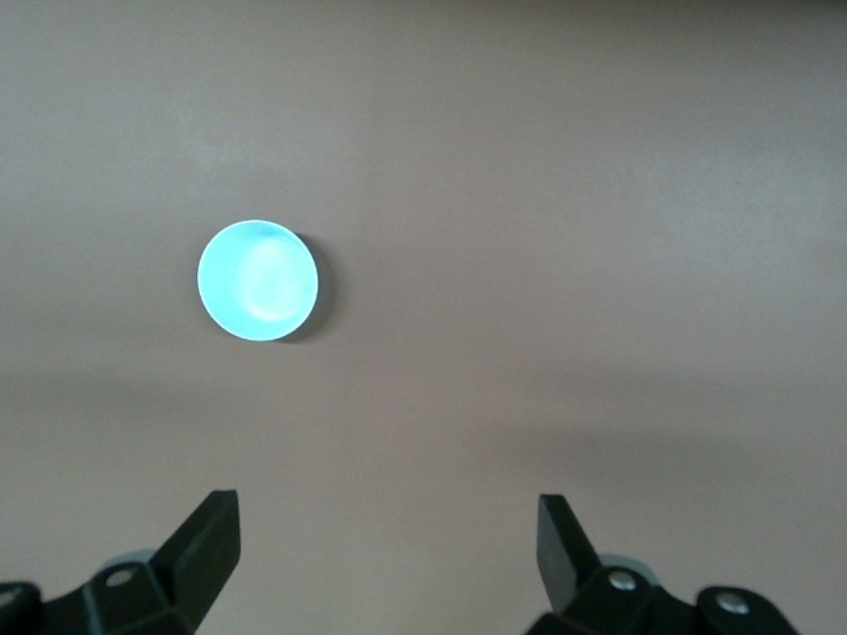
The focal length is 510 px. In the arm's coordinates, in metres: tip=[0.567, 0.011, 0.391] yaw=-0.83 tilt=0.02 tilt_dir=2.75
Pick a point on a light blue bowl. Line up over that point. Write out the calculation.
Light blue bowl: pixel (257, 271)
Spot straight below the gripper: (419, 329)
Offset right in the picture ≈ -0.171 m
Offset up in the picture ≈ 0.065 m
Picture right, in the arm's axes = (cos(yaw), sin(yaw)) = (cos(-0.83), sin(-0.83)) = (0.675, -0.738)
Picture up, in the arm's axes = (-sin(yaw), cos(yaw)) = (0.738, 0.675)
Move = offset right × picture right + offset up × picture up = -0.171 × (0.675, -0.738) + 0.065 × (0.738, 0.675) = (-0.067, 0.170) m
Target = tip + move = (0.567, 0.011) + (-0.067, 0.170) = (0.500, 0.181) m
Distance to move = √((-0.067)² + 0.170²) = 0.183 m
Lined up before the move (within 0.02 m)? 0.183 ≥ 0.02, so no
